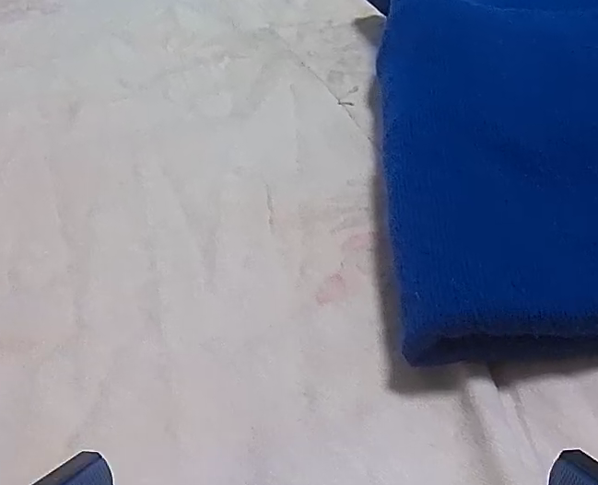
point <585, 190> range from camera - 212 mm
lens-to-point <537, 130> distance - 239 mm
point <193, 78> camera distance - 378 mm
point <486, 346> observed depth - 187 mm
